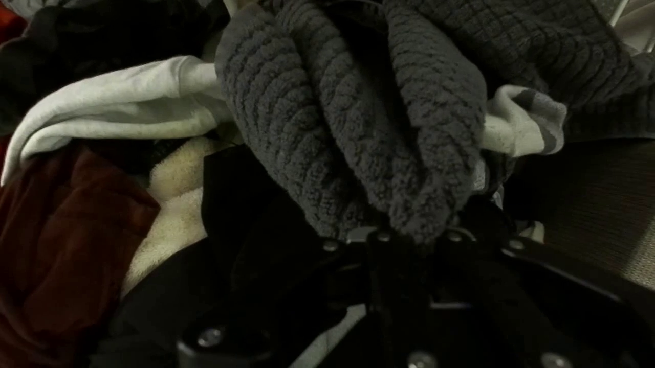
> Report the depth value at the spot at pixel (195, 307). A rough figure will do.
0.28 meters.
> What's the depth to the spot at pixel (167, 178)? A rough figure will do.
0.31 meters.
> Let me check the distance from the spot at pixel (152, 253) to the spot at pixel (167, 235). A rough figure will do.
0.02 meters.
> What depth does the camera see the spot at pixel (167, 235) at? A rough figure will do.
0.30 meters.
